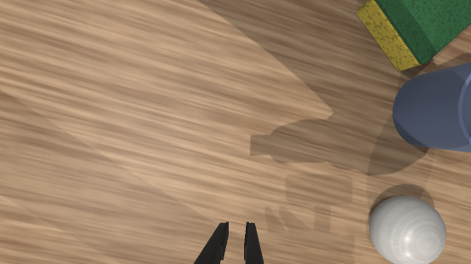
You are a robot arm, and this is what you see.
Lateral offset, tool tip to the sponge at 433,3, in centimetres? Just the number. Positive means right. 15
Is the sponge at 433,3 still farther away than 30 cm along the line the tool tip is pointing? No
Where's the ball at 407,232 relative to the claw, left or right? right
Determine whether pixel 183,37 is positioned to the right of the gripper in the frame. No
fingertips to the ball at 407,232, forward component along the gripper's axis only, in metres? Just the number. 0.09
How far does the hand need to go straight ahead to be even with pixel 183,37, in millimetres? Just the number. 143
